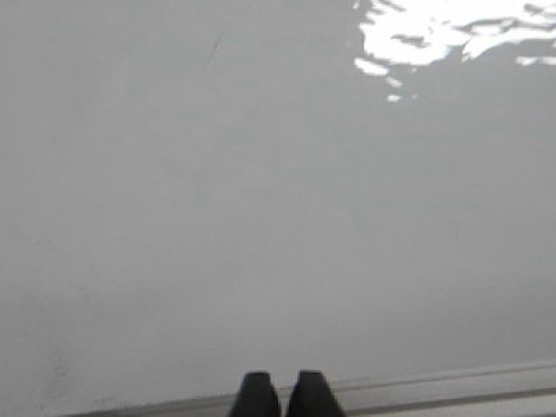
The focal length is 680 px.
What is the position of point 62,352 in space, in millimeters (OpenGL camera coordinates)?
(-72, -48, -228)

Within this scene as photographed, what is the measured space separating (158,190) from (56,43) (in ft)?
0.228

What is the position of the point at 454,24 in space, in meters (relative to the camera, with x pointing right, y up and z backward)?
(0.061, 0.063, -0.237)

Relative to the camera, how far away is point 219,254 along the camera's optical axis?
0.749ft

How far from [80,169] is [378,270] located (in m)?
0.109

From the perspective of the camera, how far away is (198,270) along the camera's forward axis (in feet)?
0.748

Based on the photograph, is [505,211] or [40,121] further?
[40,121]

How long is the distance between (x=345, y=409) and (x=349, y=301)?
3.4cm

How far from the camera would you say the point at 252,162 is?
23.4cm

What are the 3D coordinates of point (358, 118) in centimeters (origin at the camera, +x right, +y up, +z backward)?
(2.8, 3.1, -23.2)

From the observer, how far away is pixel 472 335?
0.211 metres

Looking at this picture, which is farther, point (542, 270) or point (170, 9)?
point (170, 9)

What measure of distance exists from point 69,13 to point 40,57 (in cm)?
2.0

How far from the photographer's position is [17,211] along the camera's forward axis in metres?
0.241

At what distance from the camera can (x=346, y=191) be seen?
227mm

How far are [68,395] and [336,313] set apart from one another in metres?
0.093

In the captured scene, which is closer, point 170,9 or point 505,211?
point 505,211

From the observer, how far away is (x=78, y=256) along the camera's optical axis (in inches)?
9.24

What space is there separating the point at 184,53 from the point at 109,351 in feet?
0.351

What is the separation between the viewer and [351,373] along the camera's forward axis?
214 mm

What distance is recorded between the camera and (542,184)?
0.714ft
